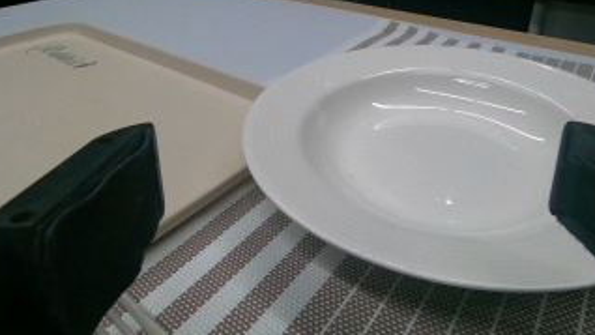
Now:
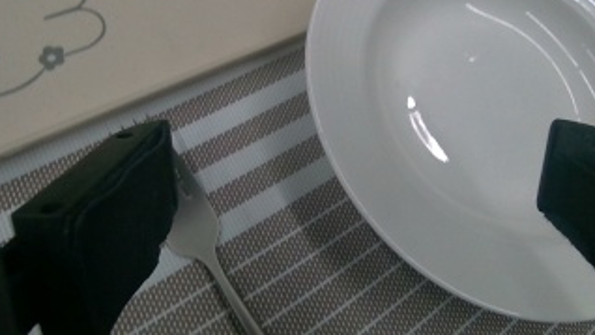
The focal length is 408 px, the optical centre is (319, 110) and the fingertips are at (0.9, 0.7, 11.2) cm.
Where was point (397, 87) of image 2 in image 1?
[352, 178]
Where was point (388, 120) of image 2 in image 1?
[355, 198]
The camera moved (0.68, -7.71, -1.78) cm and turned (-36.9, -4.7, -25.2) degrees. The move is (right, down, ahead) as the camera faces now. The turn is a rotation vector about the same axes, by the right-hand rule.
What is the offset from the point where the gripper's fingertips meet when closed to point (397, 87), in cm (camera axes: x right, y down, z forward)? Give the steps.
In image 1: (352, 178)
Lens distortion: small
Without the rotation = (352, 178) rotated by (36.9, 4.7, 25.2) degrees = (418, -75)
Disparity in y = -75 - 87 = -162 px
Pixels from centre = -75 - 110 = -185 px
Depth = (focal length * move down - pixels from centre * move ahead) / disparity = (408 * (-7.71) - (-185) * (-1.78)) / (-162) = (-3145.68 - 329.3) / (-162) = -3474.98 / (-162) = 21.5 cm
Right of the camera = (x - centre x) * depth / focal length = (397 - 319) * 21.5 / 408 = 4.1 cm
Down from the camera = (y - centre y) * depth / focal length = (87 - 110) * 21.5 / 408 = -1.2 cm
From the fingertips = (right, down, depth) - fingertips = (4.1, -1.2, 21.5) - (0.9, 0.7, 11.2) = (3.2, -1.9, 10.3) cm
Would closing now pinch that exact spot? no
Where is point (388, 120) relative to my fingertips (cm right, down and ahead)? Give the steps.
In image 1: (355, 198)
Lens distortion: small
Without the rotation = (355, 198) rotated by (36.9, 4.7, 25.2) degrees = (410, -53)
Disparity in y = -53 - 120 = -173 px
Pixels from centre = -53 - 110 = -163 px
Depth = (focal length * move down - pixels from centre * move ahead) / disparity = (408 * (-7.71) - (-163) * (-1.78)) / (-173) = (-3145.68 - 290.14) / (-173) = -3435.82 / (-173) = 19.9 cm
Right of the camera = (x - centre x) * depth / focal length = (388 - 319) * 19.9 / 408 = 3.4 cm
Down from the camera = (y - centre y) * depth / focal length = (120 - 110) * 19.9 / 408 = 0.5 cm
From the fingertips = (right, down, depth) - fingertips = (3.4, 0.5, 19.9) - (0.9, 0.7, 11.2) = (2.5, -0.2, 8.7) cm
Would closing now pinch that exact spot? no
